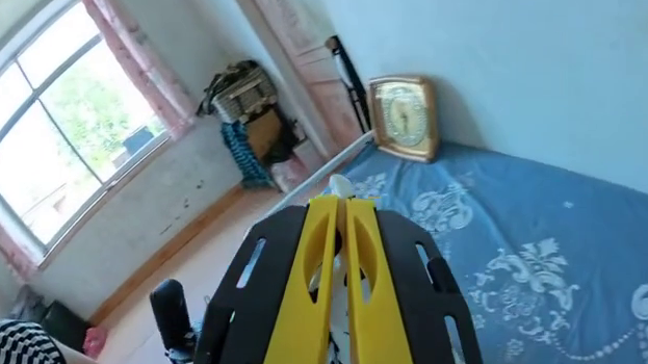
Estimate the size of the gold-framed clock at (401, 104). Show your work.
Physical size ≈ 38.8 cm
Edge pixels: (399, 74), (407, 158)
Size in the image = √((407 - 399)² + (158 - 74)²) = 84 px
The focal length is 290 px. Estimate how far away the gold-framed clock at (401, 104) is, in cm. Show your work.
Distance from the camera = focal length × physical size / size in the image = 290 × 38.8 / 84 = 134.0 cm
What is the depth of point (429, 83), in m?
1.08
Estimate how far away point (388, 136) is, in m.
1.44
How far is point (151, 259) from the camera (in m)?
3.29
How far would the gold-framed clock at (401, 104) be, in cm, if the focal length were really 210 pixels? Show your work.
Distance from the camera = focal length × physical size / size in the image = 210 × 38.8 / 84 = 97.0 cm
